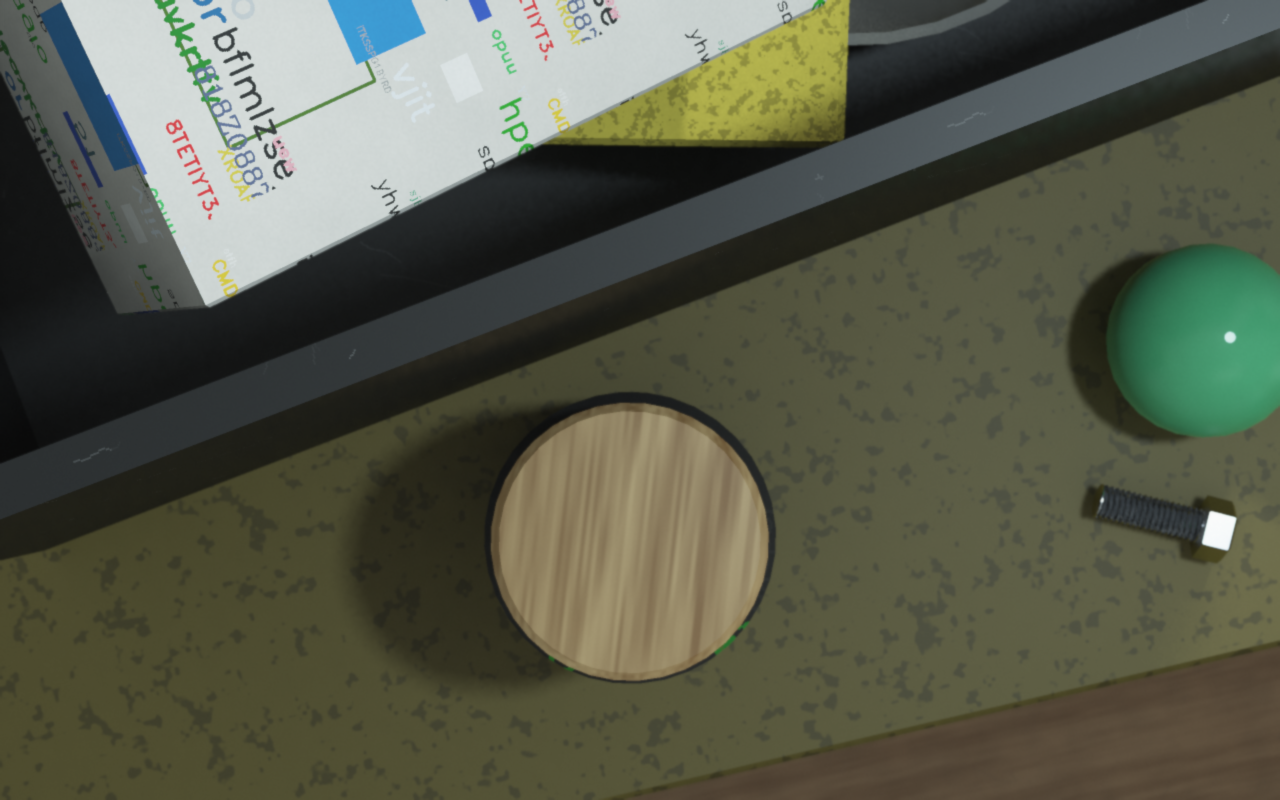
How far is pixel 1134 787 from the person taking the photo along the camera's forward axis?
155.9cm

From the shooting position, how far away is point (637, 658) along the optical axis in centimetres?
53.6

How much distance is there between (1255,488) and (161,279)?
1.100ft

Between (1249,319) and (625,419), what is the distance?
0.573ft

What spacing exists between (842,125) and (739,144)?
2.6 centimetres

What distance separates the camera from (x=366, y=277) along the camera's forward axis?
0.645 m

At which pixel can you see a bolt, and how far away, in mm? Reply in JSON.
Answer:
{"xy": [1173, 519], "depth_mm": 635}

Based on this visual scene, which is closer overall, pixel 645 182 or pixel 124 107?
pixel 124 107

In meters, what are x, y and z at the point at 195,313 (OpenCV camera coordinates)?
(-0.126, -0.024, 0.645)

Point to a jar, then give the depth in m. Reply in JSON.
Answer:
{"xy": [630, 537], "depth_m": 0.536}

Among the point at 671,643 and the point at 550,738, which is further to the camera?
the point at 550,738

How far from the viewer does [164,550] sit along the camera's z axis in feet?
2.123

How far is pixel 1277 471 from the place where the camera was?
64.7 centimetres

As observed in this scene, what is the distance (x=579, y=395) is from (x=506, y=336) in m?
0.183

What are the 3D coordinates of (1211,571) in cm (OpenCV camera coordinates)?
(16.2, 4.9, 64.7)

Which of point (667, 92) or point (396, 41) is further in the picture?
point (667, 92)

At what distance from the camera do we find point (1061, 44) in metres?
0.645

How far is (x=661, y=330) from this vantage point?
25.49 inches

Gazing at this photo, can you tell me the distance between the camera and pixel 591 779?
2.121 ft
